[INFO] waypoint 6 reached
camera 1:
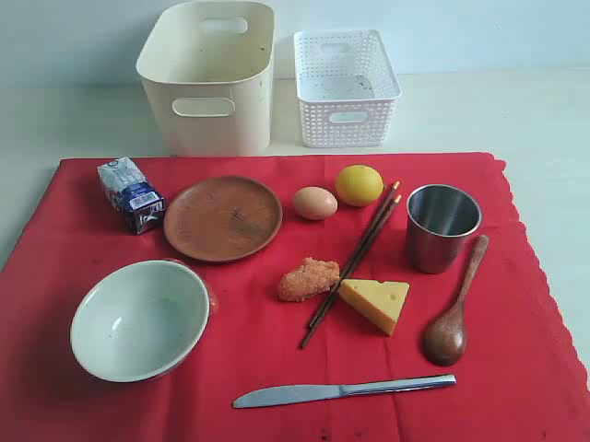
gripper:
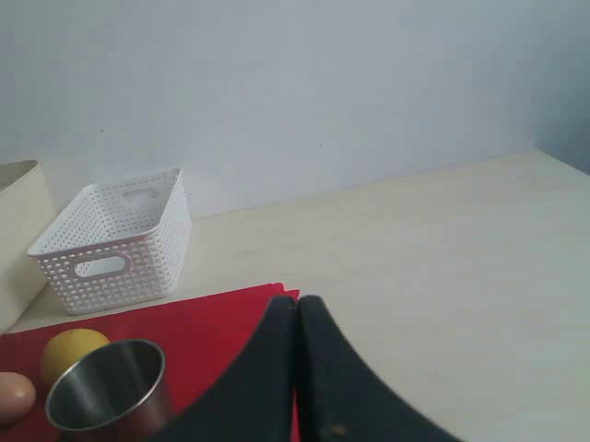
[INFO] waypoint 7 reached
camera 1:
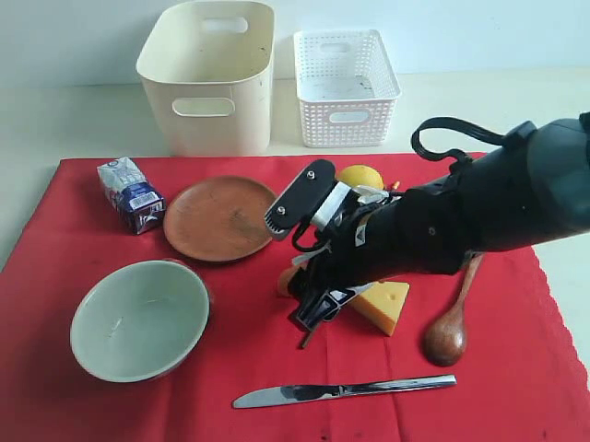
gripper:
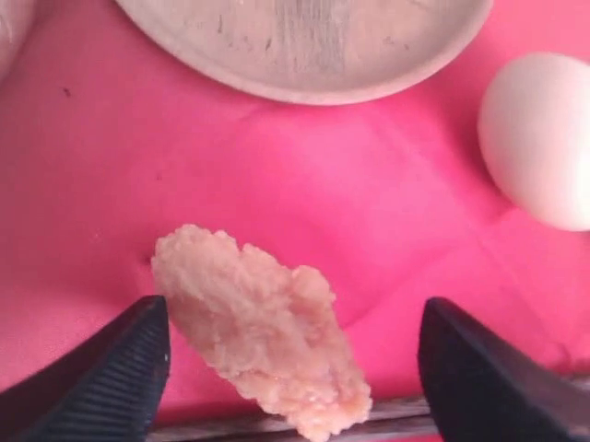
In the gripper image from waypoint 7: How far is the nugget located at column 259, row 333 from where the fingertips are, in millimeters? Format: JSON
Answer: {"value_mm": 15}
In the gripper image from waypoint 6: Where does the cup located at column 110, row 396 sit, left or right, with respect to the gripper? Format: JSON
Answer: {"value": "left"}
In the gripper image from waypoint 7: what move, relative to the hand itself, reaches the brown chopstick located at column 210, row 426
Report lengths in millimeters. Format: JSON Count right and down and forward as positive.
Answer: {"right_mm": -25, "down_mm": 31, "forward_mm": -1}
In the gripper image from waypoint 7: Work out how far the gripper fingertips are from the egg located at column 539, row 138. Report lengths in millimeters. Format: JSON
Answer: {"value_mm": 89}
